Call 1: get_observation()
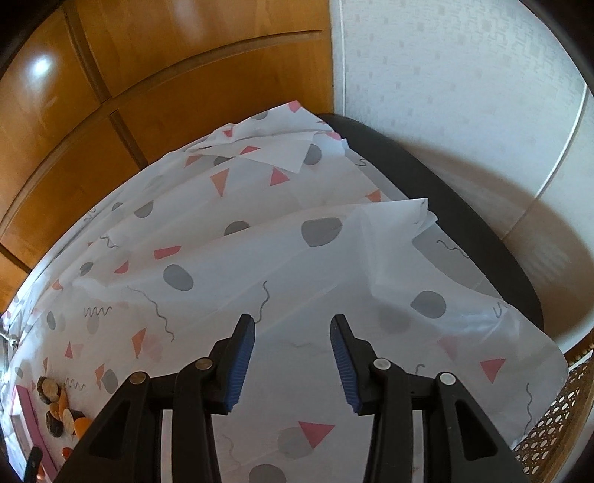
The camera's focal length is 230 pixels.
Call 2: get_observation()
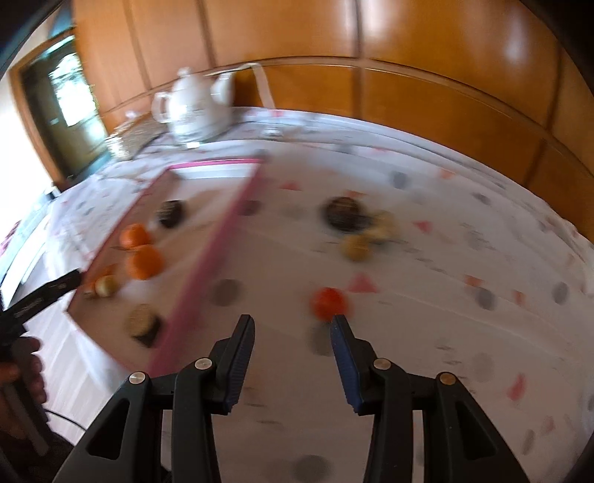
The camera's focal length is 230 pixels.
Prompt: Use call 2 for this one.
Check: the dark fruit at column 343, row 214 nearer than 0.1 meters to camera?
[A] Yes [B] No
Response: [B]

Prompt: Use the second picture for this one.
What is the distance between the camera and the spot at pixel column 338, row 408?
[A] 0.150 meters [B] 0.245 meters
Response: [A]

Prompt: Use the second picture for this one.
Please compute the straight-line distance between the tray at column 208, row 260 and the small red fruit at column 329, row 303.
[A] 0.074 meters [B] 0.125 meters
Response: [B]

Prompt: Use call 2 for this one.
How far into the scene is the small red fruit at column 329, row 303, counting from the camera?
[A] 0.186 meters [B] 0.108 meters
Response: [A]

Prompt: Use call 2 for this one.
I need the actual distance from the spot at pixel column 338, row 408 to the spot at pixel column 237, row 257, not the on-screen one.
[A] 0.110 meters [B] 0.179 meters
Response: [B]

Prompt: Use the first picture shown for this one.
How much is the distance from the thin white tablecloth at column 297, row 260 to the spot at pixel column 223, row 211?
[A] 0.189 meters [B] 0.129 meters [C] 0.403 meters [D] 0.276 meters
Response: [B]

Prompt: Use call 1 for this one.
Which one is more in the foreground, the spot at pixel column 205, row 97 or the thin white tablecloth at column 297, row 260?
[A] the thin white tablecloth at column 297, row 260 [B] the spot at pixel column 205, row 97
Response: [A]

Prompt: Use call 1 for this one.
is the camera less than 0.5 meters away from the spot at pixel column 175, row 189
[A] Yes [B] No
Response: [A]

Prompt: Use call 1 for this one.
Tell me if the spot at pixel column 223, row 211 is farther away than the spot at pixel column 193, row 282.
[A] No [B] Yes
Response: [B]

